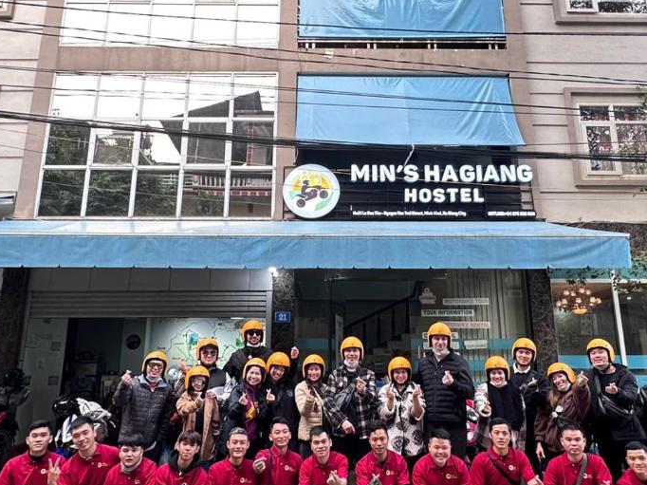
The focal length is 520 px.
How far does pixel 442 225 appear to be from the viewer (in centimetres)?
858

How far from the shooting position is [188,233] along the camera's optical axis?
7.07 m

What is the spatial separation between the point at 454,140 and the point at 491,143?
2.13 ft

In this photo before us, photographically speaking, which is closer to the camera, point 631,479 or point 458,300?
point 631,479

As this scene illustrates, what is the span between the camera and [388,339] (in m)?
9.32

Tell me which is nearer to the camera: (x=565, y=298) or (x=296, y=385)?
(x=296, y=385)

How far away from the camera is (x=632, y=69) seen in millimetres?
9737

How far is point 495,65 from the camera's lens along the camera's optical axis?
984cm

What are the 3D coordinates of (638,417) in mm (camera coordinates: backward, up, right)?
(-5683, -1930, 3490)

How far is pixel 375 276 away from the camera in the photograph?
30.5ft

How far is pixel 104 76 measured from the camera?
9897 millimetres

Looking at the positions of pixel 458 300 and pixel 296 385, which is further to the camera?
pixel 458 300

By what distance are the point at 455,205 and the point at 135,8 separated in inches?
287

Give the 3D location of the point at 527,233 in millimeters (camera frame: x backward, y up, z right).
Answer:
(-7208, 131, 2858)

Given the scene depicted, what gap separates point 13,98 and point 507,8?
9523 millimetres

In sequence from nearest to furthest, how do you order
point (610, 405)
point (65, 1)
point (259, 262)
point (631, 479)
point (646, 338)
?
point (631, 479)
point (610, 405)
point (259, 262)
point (646, 338)
point (65, 1)

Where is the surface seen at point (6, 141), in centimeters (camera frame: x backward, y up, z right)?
(-962, 183, -576)

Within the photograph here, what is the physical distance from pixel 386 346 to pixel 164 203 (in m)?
4.75

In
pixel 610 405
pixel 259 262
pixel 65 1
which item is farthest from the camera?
pixel 65 1

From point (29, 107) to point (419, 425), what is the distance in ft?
29.0

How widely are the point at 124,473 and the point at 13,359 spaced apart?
18.4 ft

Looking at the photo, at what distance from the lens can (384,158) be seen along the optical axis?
30.0 ft

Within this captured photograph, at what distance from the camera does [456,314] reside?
29.6 feet
